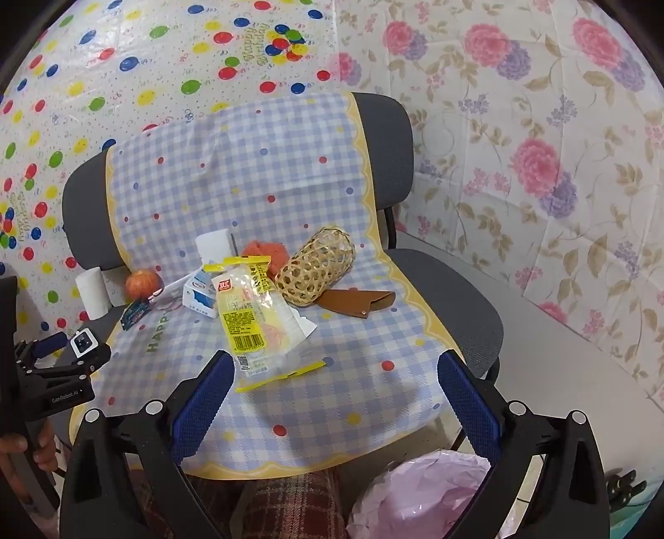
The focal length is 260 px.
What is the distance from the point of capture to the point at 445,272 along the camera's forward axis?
1.427ft

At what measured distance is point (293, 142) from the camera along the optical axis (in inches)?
17.50

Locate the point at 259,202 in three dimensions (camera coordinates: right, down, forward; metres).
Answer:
(-0.148, -0.158, 0.470)

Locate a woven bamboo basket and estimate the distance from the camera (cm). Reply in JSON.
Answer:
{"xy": [318, 267], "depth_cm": 36.6}

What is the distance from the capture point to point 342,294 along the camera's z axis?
15.56 inches

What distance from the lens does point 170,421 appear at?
0.058 meters

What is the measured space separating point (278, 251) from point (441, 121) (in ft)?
1.526

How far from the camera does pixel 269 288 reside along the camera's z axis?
36.2 cm

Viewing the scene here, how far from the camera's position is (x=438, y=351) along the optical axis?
295mm

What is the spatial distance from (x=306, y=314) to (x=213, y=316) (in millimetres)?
149

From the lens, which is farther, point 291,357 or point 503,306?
point 503,306

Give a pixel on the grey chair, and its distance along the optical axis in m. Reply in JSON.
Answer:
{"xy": [448, 297], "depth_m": 0.377}

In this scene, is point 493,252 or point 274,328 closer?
point 274,328

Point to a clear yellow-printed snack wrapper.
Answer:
[252,320]

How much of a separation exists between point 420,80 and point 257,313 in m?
0.620

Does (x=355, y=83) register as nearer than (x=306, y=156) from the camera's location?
No

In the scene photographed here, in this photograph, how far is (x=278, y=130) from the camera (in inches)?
16.99

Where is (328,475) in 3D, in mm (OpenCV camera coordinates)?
(-10, 293, 308)

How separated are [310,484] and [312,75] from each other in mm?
968

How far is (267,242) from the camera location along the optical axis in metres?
0.512
